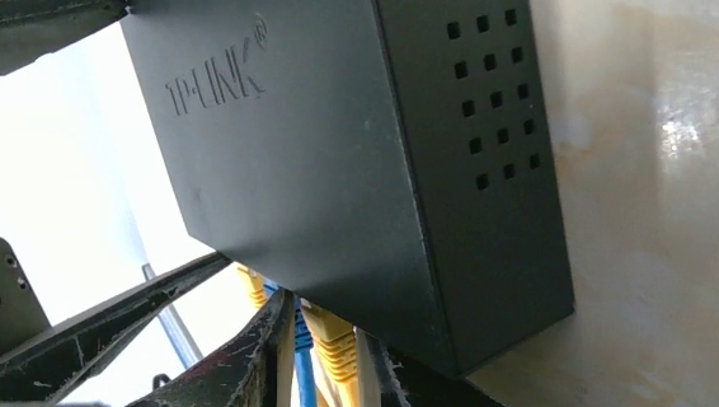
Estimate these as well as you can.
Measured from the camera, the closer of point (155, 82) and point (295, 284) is point (295, 284).
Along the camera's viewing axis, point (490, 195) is 3 inches out.
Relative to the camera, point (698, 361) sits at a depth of 3 inches.
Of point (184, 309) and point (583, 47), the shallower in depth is point (583, 47).
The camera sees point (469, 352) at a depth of 3 inches.
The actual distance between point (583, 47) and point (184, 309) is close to 19 inches.
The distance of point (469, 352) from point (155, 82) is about 5 inches.
